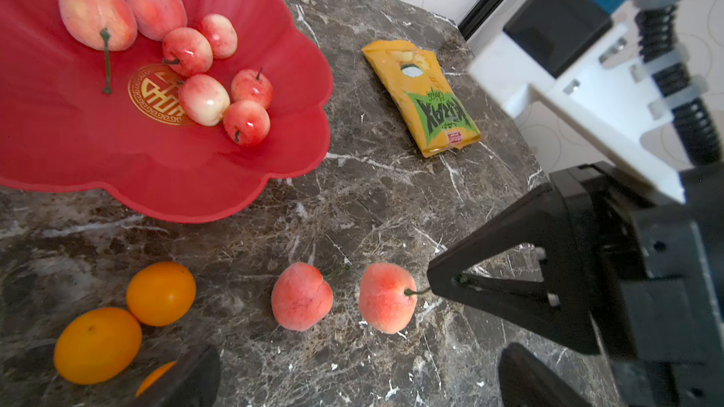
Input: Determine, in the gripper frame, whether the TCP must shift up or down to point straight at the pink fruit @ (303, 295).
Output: down
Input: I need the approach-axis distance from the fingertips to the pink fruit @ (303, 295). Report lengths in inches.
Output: 3.2
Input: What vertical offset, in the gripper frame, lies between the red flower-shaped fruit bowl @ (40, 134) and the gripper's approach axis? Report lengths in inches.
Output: up 1.7
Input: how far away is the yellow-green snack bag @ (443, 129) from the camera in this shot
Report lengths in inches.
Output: 16.2
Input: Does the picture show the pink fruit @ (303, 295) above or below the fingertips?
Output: above
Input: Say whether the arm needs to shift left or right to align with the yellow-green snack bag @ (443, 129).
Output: right
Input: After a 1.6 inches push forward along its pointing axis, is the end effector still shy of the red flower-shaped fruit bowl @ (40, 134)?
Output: yes
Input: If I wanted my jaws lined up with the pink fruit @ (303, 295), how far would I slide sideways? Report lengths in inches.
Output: left 1.4
